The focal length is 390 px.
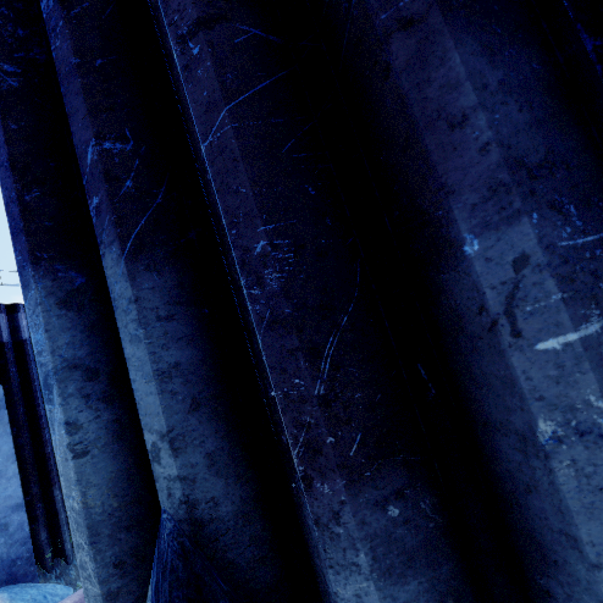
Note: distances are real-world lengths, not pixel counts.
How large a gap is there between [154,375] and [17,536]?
31.4 ft

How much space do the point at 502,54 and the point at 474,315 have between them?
1.57 feet

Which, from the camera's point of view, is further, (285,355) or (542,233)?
(285,355)

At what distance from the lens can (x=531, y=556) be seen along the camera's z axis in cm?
70

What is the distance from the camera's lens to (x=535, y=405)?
0.62 m

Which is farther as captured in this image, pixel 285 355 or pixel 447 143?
pixel 285 355

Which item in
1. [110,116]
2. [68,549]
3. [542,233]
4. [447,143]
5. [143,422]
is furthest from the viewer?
[68,549]

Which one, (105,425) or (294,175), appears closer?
(294,175)

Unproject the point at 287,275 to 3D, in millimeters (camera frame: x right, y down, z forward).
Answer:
(-28, -59, 900)

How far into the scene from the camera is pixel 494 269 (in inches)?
25.6

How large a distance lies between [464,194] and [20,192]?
5.28 ft

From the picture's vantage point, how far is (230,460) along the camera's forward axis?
1104 millimetres

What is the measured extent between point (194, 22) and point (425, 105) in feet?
2.26

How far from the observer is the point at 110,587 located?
4.21 feet

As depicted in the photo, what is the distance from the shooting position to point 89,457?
4.47ft

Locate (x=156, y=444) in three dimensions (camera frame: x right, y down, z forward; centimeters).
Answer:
(-40, 41, 112)

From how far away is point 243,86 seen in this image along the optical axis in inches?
39.3

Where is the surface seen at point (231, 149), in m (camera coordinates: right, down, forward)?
(-0.17, -0.37, 0.97)

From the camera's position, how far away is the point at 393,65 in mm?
752

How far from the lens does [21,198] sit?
1537 millimetres

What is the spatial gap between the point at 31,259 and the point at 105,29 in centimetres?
83

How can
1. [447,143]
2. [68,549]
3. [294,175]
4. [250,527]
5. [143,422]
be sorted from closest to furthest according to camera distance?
[447,143], [294,175], [250,527], [143,422], [68,549]

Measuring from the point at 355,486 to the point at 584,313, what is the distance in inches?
21.5
